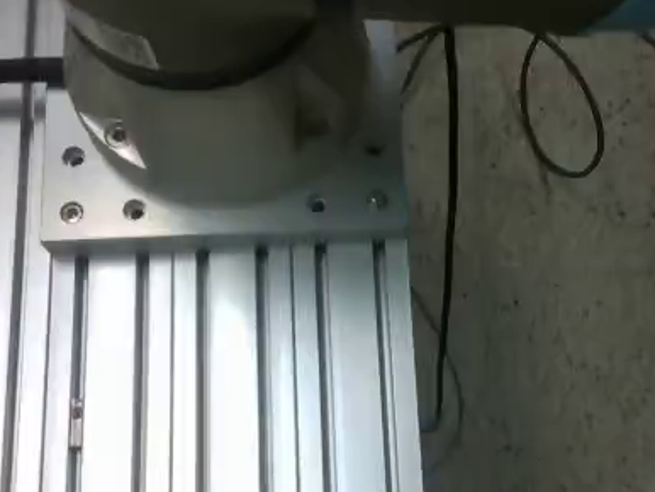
the ribbed aluminium plate at (211, 394)–the surface at (496, 480) distance (mm) = 825
the surface at (299, 419) camera depth (mm) = 502
distance from camera to the ribbed aluminium plate at (211, 394) (mm) = 508
farther object (the surface at (397, 350) | the surface at (610, 323)) = surface at (610, 323)
the surface at (494, 284) depth value (mm) = 1348
